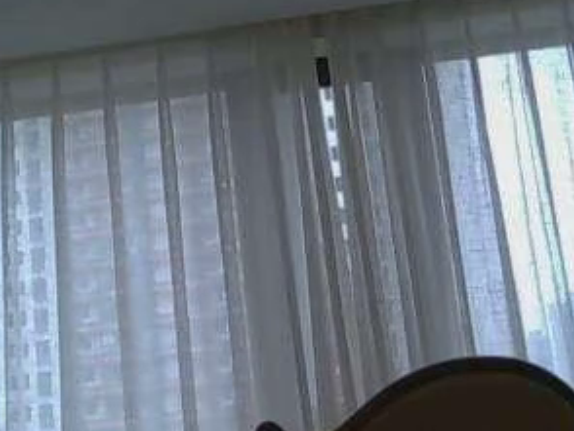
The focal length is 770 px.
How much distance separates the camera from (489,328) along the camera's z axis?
2515 mm

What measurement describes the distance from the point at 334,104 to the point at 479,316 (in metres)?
0.90

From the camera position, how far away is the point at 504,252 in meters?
2.58

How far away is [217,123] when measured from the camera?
2755mm

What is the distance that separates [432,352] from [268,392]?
0.56m

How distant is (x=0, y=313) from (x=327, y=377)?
115.2cm

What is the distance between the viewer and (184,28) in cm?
264.2

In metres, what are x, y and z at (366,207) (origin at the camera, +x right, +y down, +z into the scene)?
(0.272, -0.021, 2.658)

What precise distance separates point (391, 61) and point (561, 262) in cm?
91.9

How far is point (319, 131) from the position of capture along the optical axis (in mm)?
2732

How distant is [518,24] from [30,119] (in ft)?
5.85

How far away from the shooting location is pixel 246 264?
102.87 inches

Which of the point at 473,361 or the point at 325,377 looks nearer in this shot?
the point at 473,361

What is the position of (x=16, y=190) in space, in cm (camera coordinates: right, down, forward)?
(-96.8, -8.7, 273.5)

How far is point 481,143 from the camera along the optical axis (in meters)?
2.69

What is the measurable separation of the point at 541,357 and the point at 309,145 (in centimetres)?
106.1

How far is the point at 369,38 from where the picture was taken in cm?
282.0

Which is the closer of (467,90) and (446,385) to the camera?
(446,385)

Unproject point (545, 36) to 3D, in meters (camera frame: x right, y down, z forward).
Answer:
(0.912, -0.627, 2.779)

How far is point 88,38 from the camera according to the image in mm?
2621

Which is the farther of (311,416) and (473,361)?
(311,416)
